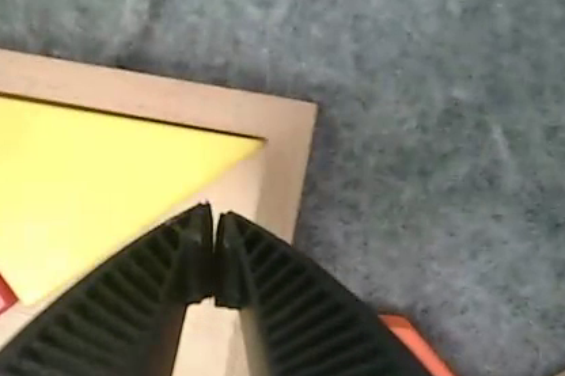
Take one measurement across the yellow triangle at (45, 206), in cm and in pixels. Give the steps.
Actual size ≈ 5.0 cm
Edge pixels: (30, 301), (63, 107)
Apparent size = √((63 - 30)² + (301 - 107)²) = 197 px
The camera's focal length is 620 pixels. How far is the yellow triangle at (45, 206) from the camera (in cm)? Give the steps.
Distance from the camera = focal length × actual size / apparent size = 620 × 5.0 / 197 = 15.7 cm
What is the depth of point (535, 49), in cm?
15.3
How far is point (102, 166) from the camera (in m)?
0.152
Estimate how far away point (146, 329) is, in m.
0.093
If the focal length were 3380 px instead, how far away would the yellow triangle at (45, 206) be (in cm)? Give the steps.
Distance from the camera = focal length × actual size / apparent size = 3380 × 5.0 / 197 = 85.8 cm
